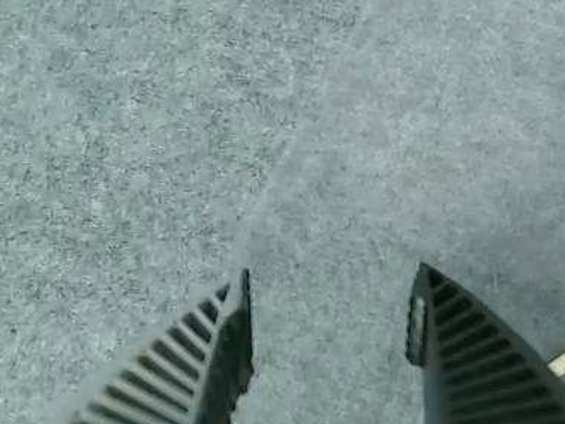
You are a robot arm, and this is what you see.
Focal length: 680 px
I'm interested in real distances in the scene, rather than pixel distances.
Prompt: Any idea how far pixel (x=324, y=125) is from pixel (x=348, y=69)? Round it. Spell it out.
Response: three centimetres

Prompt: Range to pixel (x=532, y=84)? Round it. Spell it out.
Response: twenty-eight centimetres

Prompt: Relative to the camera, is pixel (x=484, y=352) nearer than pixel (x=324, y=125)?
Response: yes

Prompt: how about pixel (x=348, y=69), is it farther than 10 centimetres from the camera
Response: yes

